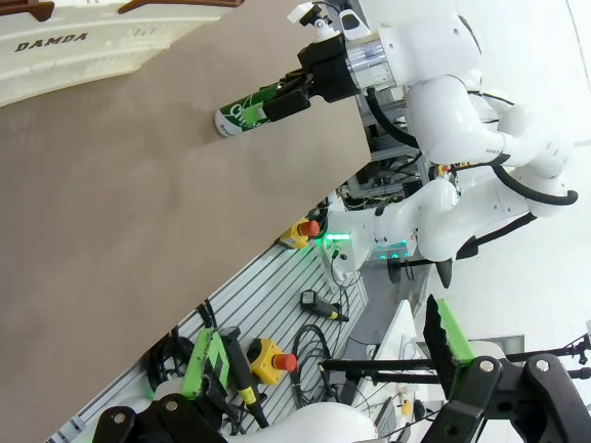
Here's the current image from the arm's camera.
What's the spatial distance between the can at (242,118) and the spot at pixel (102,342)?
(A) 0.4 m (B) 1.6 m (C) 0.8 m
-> (A) 0.4 m
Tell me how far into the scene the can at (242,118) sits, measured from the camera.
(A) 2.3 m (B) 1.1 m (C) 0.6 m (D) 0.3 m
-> (C) 0.6 m
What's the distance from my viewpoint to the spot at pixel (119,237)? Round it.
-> 0.4 m.
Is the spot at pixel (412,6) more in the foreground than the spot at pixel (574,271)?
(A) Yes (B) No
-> (B) No
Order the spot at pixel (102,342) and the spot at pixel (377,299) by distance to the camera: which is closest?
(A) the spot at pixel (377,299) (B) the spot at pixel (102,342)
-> (B) the spot at pixel (102,342)
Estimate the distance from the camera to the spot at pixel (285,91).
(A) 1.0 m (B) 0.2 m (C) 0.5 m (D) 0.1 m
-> (C) 0.5 m
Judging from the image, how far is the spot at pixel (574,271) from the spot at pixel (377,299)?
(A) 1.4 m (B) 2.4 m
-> (B) 2.4 m
